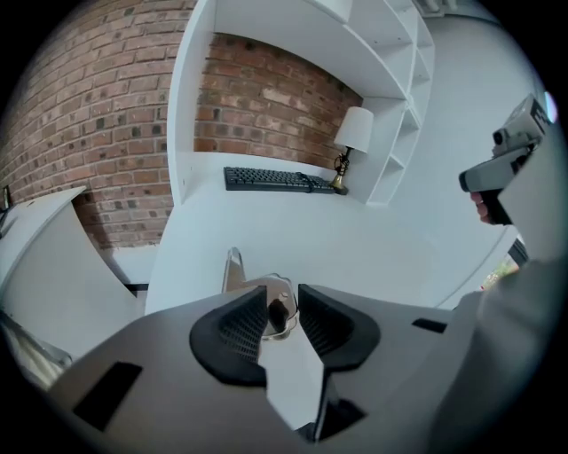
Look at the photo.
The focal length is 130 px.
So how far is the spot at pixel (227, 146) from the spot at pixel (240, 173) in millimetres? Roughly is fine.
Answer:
175 millimetres
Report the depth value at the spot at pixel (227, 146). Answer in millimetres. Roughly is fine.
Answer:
464 millimetres
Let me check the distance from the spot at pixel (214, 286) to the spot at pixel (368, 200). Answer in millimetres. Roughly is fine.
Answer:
658 millimetres
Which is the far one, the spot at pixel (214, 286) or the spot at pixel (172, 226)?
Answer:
the spot at pixel (172, 226)
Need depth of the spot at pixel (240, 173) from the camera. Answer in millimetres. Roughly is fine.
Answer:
403 millimetres
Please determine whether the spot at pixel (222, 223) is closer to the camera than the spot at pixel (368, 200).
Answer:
yes
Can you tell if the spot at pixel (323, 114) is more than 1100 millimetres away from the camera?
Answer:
no
